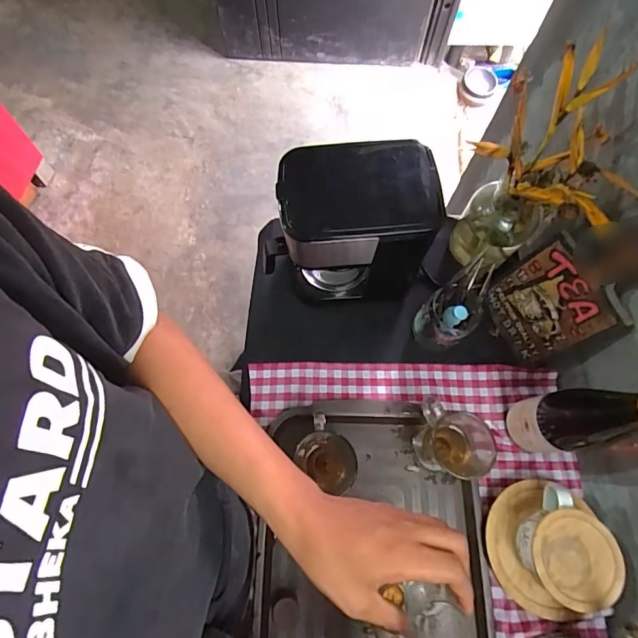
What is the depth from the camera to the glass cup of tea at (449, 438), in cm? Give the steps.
Opposite edges: (414, 435), (496, 459)
Actual size across the view ≈ 11.7 cm
Apparent size = √((496 - 414)² + (459 - 435)²) = 85 px
Focal length ≈ 430 px
Depth = focal length · actual size / apparent size = 430 · 11.7 / 85 = 59.2 cm
